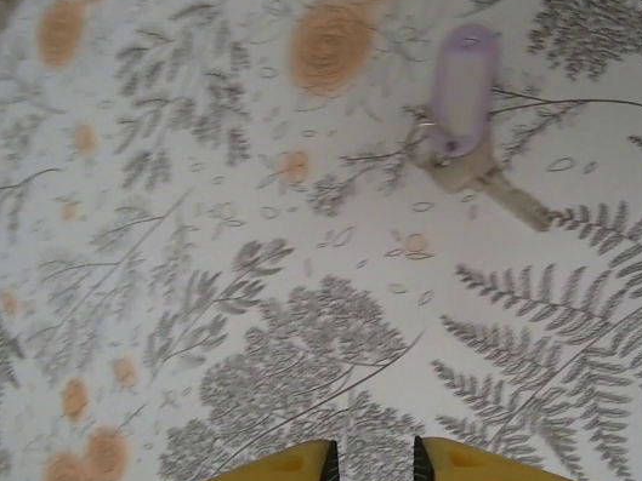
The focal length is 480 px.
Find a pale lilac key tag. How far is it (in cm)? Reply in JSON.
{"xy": [467, 55], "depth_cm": 17.7}
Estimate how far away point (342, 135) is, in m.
0.198
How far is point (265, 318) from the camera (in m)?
0.215
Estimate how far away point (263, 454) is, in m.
0.216
